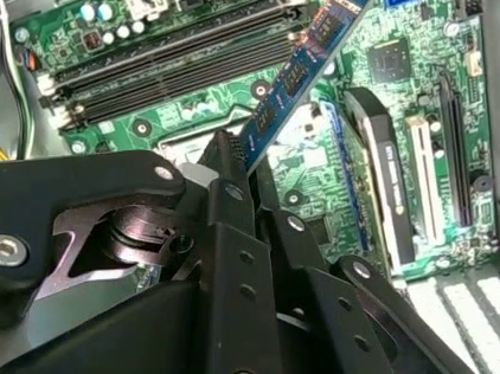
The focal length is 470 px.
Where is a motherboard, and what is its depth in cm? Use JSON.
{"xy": [379, 159], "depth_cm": 21.1}
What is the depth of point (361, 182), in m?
0.24
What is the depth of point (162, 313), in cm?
8.1
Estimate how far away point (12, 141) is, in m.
0.31
